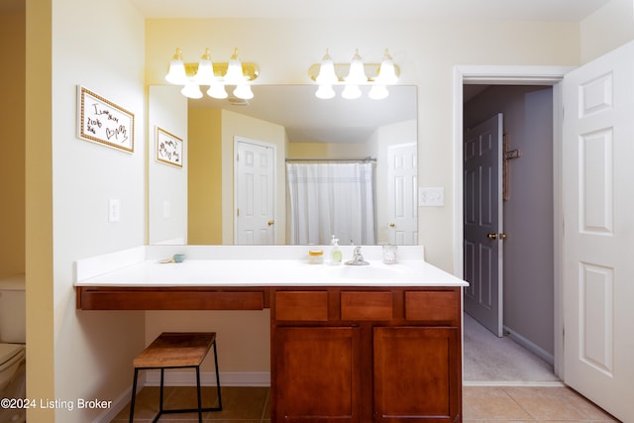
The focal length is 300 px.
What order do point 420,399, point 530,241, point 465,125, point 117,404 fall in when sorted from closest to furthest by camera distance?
point 420,399, point 117,404, point 530,241, point 465,125

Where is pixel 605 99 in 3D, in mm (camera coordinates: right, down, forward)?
(1618, -627, 1701)

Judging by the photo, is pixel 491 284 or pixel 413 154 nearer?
pixel 413 154

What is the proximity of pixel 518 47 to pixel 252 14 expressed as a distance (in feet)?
5.76

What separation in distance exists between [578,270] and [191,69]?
2741 millimetres

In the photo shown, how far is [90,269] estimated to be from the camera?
1505 millimetres

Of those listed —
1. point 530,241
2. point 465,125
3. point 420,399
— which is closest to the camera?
point 420,399

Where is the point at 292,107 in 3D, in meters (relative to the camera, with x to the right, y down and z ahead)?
(-0.16, -0.70, 2.03)

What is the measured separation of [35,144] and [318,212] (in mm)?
1454

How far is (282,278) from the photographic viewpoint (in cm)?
150

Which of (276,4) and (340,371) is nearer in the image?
(340,371)

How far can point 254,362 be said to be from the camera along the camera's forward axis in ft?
6.67

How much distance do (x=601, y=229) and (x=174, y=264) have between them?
8.32ft

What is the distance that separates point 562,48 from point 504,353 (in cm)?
225

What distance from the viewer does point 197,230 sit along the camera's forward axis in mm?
2020

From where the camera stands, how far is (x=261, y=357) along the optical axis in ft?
6.66

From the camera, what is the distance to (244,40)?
2.01 m

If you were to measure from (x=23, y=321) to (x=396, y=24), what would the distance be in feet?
9.11

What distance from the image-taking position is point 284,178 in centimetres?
204

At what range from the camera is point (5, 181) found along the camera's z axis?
6.10 feet

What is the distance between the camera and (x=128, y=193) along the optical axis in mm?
1819

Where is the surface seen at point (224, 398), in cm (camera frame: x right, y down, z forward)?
(-57, 116, 188)
